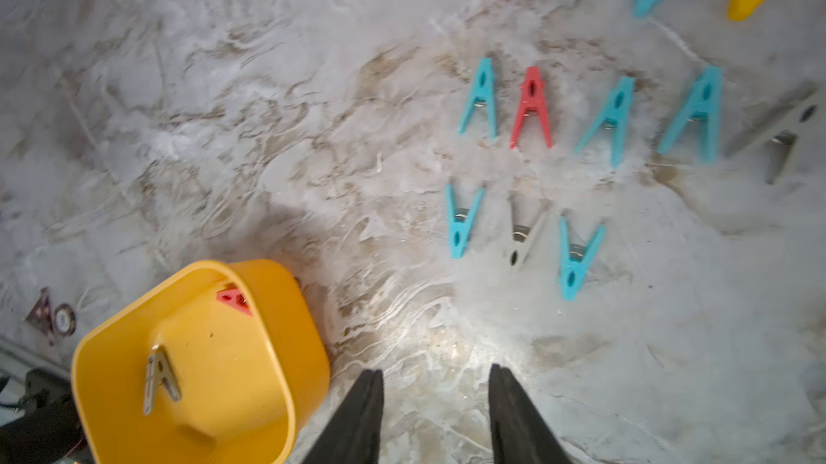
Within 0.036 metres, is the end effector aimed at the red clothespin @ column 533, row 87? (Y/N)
N.
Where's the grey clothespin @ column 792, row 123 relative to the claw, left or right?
right
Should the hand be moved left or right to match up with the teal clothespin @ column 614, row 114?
right
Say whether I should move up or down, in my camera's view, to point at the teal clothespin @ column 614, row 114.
up
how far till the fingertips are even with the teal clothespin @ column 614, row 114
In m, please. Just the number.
0.152
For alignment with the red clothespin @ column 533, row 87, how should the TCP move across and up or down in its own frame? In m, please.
0.068 to the right and 0.060 up
